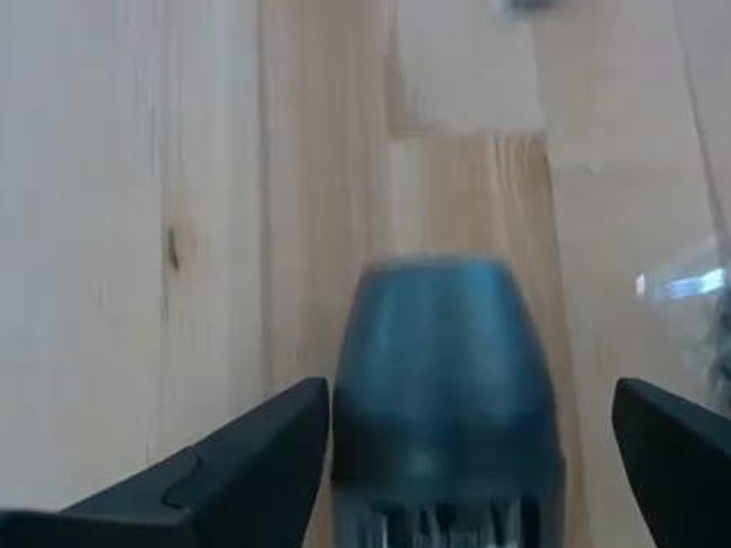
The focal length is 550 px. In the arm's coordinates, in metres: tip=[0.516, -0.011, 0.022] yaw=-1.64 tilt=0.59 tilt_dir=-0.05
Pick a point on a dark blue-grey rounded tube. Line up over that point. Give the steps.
Dark blue-grey rounded tube: at (446, 379)
Spot straight below the gripper: (482, 402)
Gap right in the image ≈ -0.007 m
Gap up in the image ≈ 0.004 m
Image right, in the arm's axes = (cos(yaw), sin(yaw)) = (cos(-1.64), sin(-1.64)) = (-0.069, -0.998)
Image up, in the arm's axes = (-sin(yaw), cos(yaw)) = (0.998, -0.069)
Move = gap right · image right + gap up · image up = -0.007 · (-0.069, -0.998) + 0.004 · (0.998, -0.069) = (0.004, 0.007) m
Goal = tip + move = (0.516, -0.011) + (0.004, 0.007) = (0.520, -0.004) m
Length of the move = √(0.004² + 0.007²) = 0.008 m
Lined up to begin with (within 0.02 m)? 0.008 < 0.02, so yes
